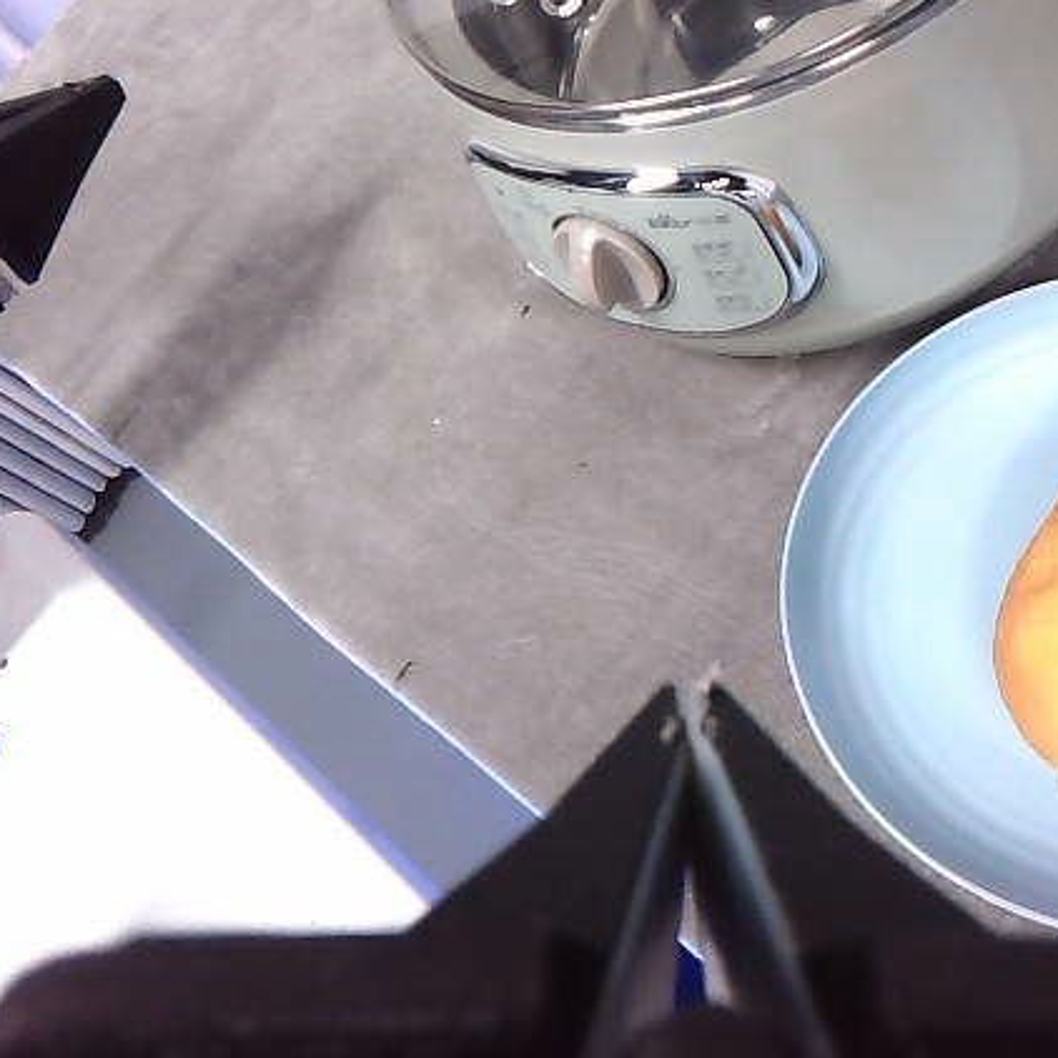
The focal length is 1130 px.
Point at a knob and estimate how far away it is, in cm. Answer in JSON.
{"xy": [612, 272], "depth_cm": 35.0}
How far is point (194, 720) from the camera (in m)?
0.449
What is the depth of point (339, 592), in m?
0.444
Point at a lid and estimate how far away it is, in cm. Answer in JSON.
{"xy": [575, 11], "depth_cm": 42.7}
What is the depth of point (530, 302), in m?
0.477
